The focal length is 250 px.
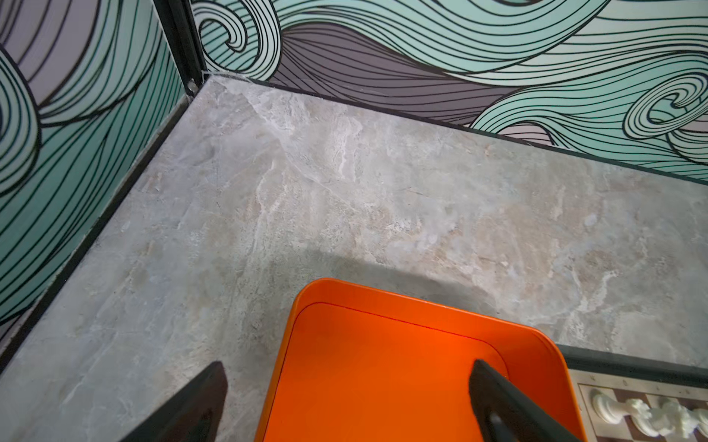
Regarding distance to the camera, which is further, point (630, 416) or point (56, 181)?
point (56, 181)

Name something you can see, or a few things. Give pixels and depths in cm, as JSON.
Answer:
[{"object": "orange tray", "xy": [382, 384], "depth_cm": 18.9}]

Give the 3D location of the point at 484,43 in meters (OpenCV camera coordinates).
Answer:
(0.178, -0.225, 0.351)

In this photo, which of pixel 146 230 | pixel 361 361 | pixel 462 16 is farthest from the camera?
pixel 462 16

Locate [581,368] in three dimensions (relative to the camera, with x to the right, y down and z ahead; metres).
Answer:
(0.193, 0.117, 0.215)

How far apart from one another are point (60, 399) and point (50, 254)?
142 millimetres

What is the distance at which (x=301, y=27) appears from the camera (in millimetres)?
346

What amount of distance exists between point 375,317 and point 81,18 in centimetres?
36.7

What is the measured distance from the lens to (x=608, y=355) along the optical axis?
0.243 meters

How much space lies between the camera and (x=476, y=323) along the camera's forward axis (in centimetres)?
18.6

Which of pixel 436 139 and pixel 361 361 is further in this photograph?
pixel 436 139

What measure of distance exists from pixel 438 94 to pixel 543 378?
0.367 meters

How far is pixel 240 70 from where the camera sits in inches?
15.41

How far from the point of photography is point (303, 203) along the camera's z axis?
0.269 meters

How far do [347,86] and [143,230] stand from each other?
12.86 inches

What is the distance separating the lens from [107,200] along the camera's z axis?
27.8 cm

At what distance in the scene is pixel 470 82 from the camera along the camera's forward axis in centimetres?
38.8

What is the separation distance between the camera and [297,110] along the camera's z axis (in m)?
0.349
